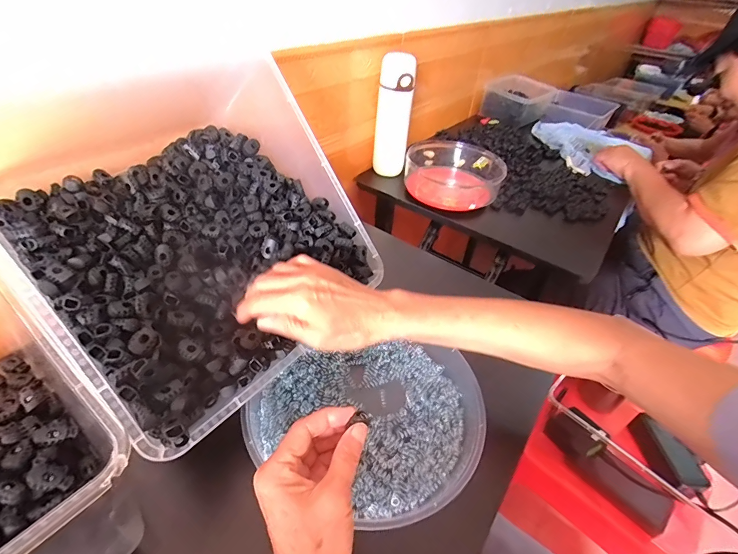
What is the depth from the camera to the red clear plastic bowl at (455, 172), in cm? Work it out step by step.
Opposite edges: (404, 176), (506, 176)
Actual size across the view ≈ 21.8 cm
Apparent size = 506 - 404 = 102 px
Focal length ≈ 380 px
Depth = focal length * actual size / apparent size = 380 * 21.8 / 102 = 81.2 cm
